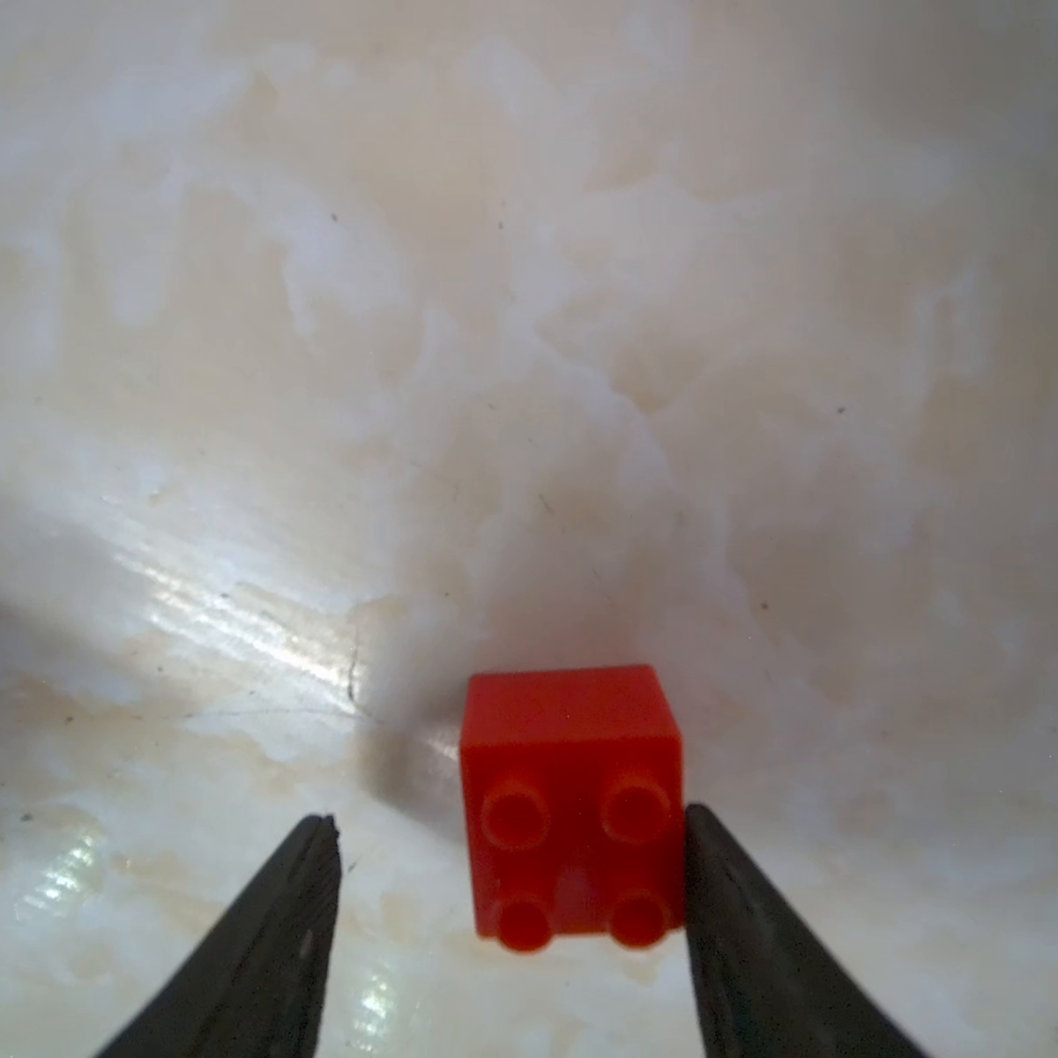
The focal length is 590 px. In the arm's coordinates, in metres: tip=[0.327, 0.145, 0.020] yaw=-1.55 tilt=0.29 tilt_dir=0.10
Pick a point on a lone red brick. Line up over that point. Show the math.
Lone red brick: pixel (574, 806)
Where the gripper would land: (510, 850)
Gap right in the picture ≈ 0.009 m
Gap up in the picture ≈ 0.013 m
Picture right, in the arm's axes = (cos(yaw), sin(yaw)) = (cos(-1.55), sin(-1.55)) = (0.021, -1.000)
Picture up, in the arm's axes = (-sin(yaw), cos(yaw)) = (1.000, 0.021)
Move = gap right × picture right + gap up × picture up = 0.009 × (0.021, -1.000) + 0.013 × (1.000, 0.021) = (0.013, -0.009) m
Goal = tip + move = (0.327, 0.145) + (0.013, -0.009) = (0.340, 0.136) m
Length of the move = √(0.013² + (-0.009)²) = 0.016 m
Lined up before the move (within 0.02 m)? 0.016 < 0.02, so yes
